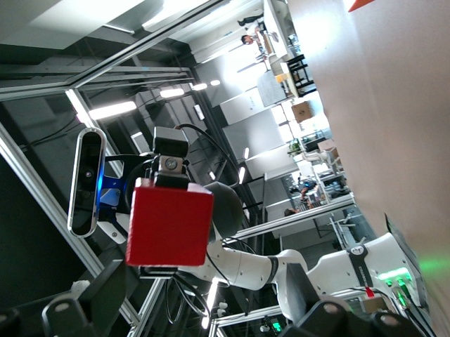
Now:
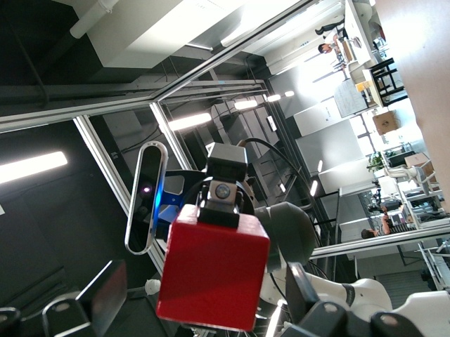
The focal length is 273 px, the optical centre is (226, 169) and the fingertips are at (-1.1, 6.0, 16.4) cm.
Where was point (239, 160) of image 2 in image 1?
[181, 139]
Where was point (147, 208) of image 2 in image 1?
[89, 192]
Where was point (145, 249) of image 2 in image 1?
[87, 232]
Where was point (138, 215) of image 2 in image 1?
[80, 200]
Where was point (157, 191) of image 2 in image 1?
[99, 175]
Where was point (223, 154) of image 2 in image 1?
[167, 135]
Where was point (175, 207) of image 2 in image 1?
[116, 190]
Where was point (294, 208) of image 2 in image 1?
[224, 187]
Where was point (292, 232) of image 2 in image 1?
[223, 206]
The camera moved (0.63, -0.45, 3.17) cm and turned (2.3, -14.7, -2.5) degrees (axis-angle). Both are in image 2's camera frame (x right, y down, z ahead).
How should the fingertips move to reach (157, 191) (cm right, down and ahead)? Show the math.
Match in image 1: (99, 175)
Lens distortion: small, but the point shifts too little to triangulate reliably
Depth ≈ 22.2 cm
Right of the camera = (x - centre x) × depth / focal length = (157 - 226) × 22.2 / 273 = -5.6 cm
Down from the camera = (y - centre y) × depth / focal length = (191 - 169) × 22.2 / 273 = 1.8 cm
Offset = (right, down, depth) - fingertips = (-5.6, 1.8, 22.2) - (-1.1, 6.0, 16.4) = (-4.5, -4.2, 5.8) cm
Would the fingertips close on that exact spot? no
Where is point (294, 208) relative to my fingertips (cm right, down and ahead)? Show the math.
Match in image 1: (224, 187)
Lens distortion: small
Corrected for the turn = (224, 187) rotated by (-2.3, 14.7, 2.5) degrees = (295, 200)
Shift in y = 200 - 208 = -8 px, too small to triangulate
Depth ≈ 28.7 cm
Right of the camera = (x - centre x) × depth / focal length = (294 - 226) × 28.7 / 273 = 7.1 cm
Down from the camera = (y - centre y) × depth / focal length = (208 - 169) × 28.7 / 273 = 4.1 cm
Offset = (right, down, depth) - fingertips = (7.1, 4.1, 28.7) - (-1.1, 6.0, 16.4) = (8.2, -1.9, 12.3) cm
Would the fingertips close on that exact spot? no
